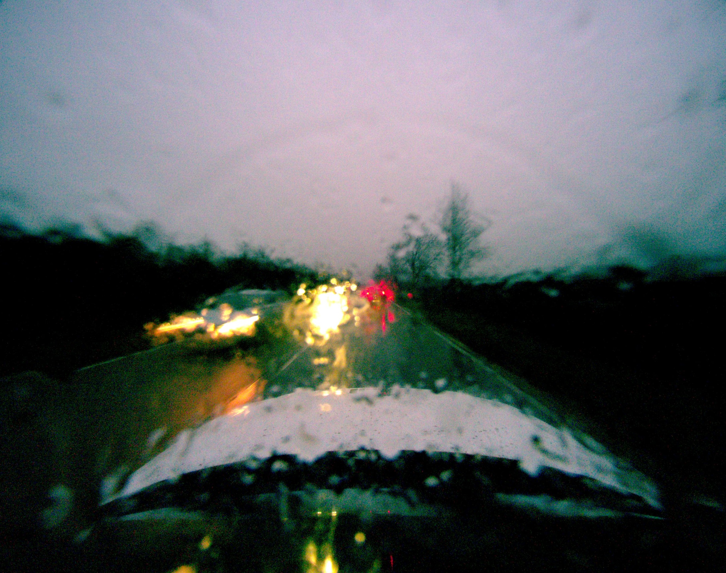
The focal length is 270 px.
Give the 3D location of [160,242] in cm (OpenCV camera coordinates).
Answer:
(-1092, -218, 1431)

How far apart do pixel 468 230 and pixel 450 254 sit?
79.0 inches

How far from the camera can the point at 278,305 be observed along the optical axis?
898cm

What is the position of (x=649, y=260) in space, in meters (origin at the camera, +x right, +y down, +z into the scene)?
(6.21, -0.53, 5.99)

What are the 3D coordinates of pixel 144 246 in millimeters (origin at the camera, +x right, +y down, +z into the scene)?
(-10762, -1798, 13059)

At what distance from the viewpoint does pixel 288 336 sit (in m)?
8.35

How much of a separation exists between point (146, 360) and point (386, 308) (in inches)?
572

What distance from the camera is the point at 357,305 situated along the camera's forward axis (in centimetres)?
1921

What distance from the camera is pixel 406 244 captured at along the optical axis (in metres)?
35.2

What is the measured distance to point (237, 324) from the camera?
7433 mm

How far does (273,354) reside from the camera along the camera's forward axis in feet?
20.7

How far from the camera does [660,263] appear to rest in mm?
5903

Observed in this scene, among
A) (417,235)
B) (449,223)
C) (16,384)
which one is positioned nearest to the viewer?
(16,384)

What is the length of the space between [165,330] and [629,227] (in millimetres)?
15366

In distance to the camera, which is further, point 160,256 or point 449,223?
point 449,223

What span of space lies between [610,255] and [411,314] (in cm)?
867

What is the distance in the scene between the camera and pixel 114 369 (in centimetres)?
523

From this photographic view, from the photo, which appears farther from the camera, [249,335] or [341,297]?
[341,297]

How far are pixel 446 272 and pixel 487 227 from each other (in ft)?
13.8

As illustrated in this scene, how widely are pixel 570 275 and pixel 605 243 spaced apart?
142 centimetres

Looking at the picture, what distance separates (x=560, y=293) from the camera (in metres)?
8.59

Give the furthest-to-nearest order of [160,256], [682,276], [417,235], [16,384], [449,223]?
[417,235]
[449,223]
[160,256]
[682,276]
[16,384]

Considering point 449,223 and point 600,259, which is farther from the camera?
point 449,223
